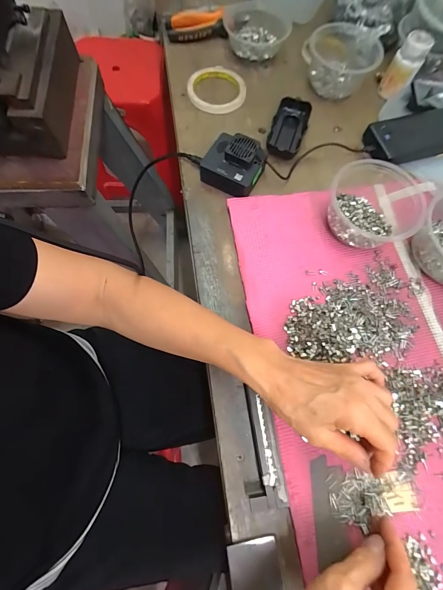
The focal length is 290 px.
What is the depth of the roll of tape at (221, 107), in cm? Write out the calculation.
Edge pixels: (186, 89), (246, 89)
Physical size ≈ 10.2 cm
Size in pixels = 246 − 186 = 60 px
Distance from the camera = focal length × physical size ÷ size in pixels = 290 × 10.2 ÷ 60 = 49.3 cm
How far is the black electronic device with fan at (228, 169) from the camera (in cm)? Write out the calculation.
Edge pixels: (246, 136), (219, 190)
Physical size ≈ 8.7 cm
Size in pixels = √((246 − 219)² + (190 − 136)²) = 60 px
Distance from the camera = focal length × physical size ÷ size in pixels = 290 × 8.7 ÷ 60 = 42.0 cm
